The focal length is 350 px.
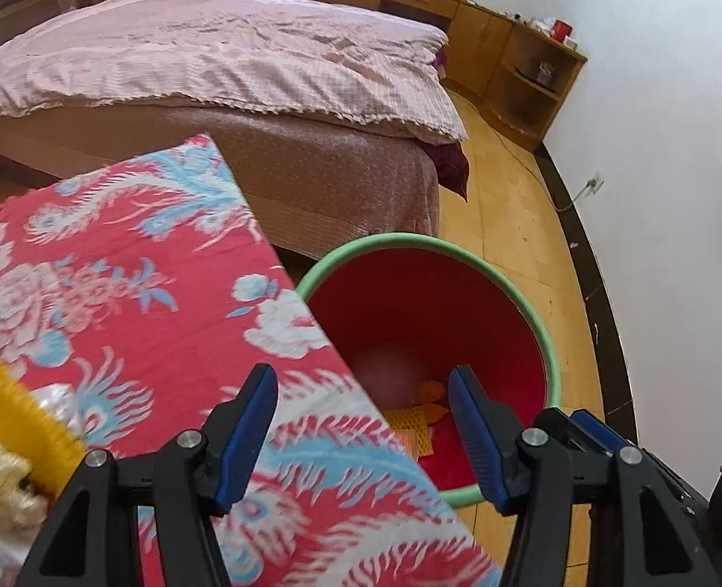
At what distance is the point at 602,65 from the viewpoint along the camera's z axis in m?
1.24

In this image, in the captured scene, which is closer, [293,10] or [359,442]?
[359,442]

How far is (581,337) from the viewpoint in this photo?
1.08 m

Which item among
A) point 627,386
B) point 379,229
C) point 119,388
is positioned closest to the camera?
point 119,388

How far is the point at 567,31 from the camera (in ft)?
5.19

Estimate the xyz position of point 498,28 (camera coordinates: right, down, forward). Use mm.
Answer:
(998, -1924, 1826)

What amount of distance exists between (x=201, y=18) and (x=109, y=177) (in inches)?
52.20

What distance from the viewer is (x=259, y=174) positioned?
65.6 cm

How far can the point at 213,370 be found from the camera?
0.19 m

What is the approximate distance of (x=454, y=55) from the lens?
7.161 ft

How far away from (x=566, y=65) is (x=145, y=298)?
2.51 metres

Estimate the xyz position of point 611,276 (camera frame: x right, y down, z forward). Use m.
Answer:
(0.971, -0.058, 1.083)

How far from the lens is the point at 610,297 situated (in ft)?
3.48

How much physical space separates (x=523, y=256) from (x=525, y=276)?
0.393 ft

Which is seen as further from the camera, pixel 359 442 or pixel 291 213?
pixel 291 213

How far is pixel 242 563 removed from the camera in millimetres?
129

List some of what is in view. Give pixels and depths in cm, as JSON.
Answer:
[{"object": "pink cover", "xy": [214, 56], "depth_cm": 60.2}, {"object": "red floral tablecloth", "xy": [119, 275], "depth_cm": 21.0}]

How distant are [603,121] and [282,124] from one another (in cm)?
160.6
